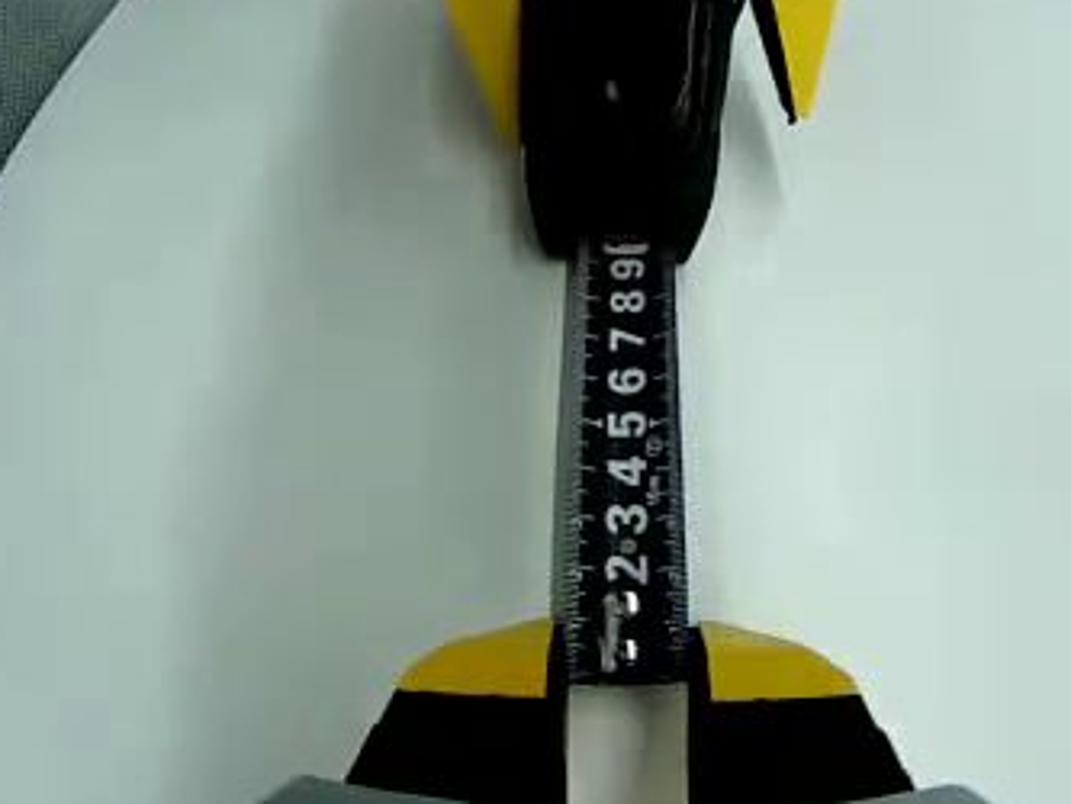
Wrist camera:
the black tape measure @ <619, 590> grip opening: 2.3 cm
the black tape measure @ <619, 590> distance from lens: 11.8 cm
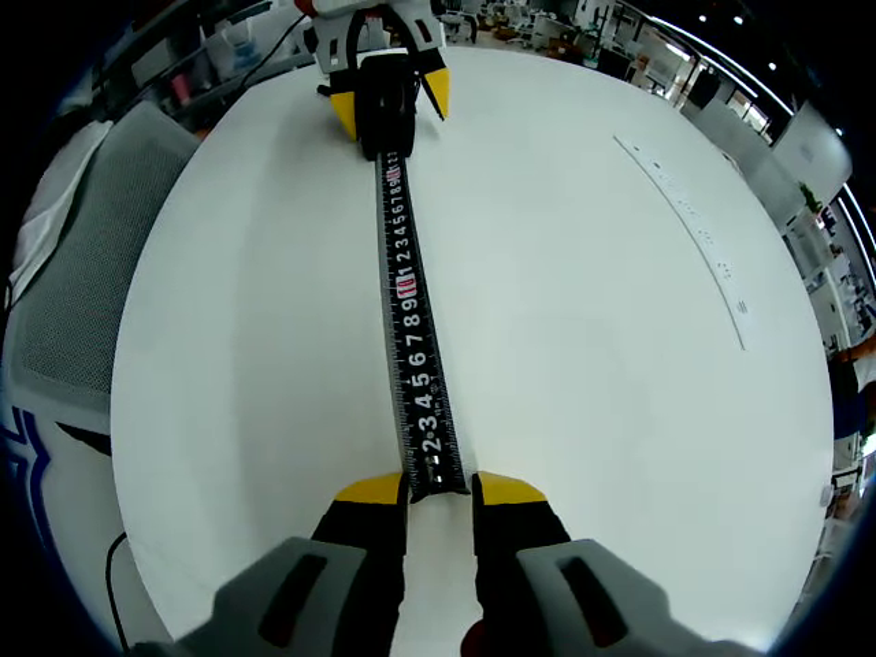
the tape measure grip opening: 2.4 cm
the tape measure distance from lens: 12.5 cm
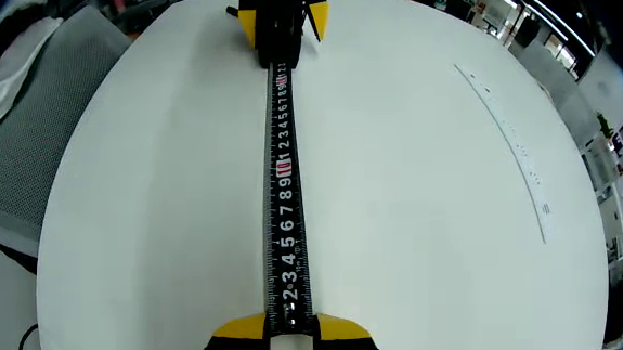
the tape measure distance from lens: 11.9 cm
